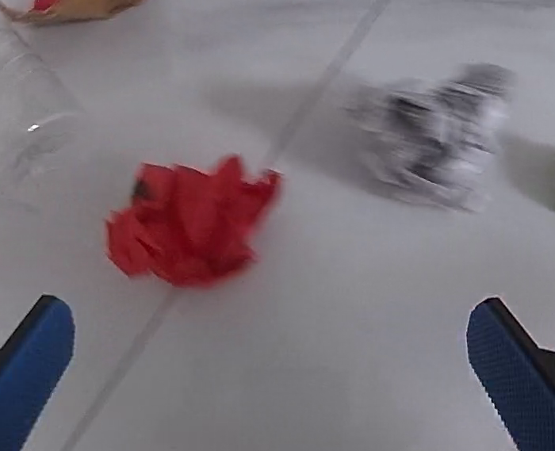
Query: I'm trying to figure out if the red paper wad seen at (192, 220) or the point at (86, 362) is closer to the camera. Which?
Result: red paper wad seen at (192, 220)
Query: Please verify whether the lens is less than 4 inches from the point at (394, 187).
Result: No.
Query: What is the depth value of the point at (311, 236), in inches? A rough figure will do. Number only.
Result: 8
